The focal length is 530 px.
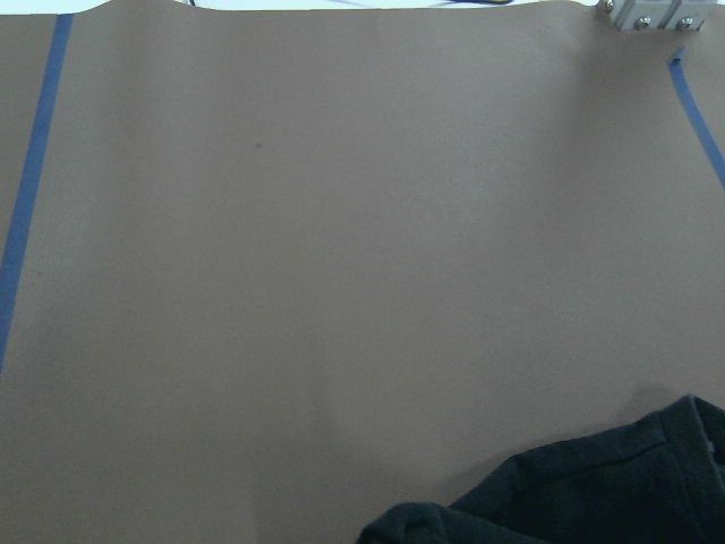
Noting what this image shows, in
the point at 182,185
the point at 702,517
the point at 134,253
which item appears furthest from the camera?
the point at 182,185

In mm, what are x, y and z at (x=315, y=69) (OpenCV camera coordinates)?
(-30, -130, 333)

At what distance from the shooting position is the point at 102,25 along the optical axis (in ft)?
1.10

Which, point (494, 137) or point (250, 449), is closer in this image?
point (250, 449)

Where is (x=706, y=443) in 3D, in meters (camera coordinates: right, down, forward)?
(0.150, 0.074, 0.229)

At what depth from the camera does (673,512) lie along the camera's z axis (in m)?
0.22

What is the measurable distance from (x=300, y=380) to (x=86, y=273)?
4.68 inches

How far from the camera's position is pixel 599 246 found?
0.29 meters

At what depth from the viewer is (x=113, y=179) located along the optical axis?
284 mm

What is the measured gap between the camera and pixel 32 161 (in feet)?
0.94

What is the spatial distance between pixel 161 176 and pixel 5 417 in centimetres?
13.8

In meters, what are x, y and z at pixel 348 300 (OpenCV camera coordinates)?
(-0.007, 0.013, 0.262)

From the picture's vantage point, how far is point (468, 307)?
264 mm

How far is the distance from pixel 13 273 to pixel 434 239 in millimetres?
211

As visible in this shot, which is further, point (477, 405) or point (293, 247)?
point (293, 247)

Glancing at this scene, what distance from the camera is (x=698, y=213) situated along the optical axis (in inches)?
11.91

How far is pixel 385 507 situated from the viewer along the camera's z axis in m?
0.22

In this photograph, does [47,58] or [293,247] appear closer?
[293,247]

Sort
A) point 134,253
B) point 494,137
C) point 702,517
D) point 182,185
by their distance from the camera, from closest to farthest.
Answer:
point 702,517
point 134,253
point 182,185
point 494,137

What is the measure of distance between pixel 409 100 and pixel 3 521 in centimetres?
29.3

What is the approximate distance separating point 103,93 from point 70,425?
194 mm

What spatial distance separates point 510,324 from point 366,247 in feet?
0.27

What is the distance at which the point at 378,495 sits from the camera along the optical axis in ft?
0.73
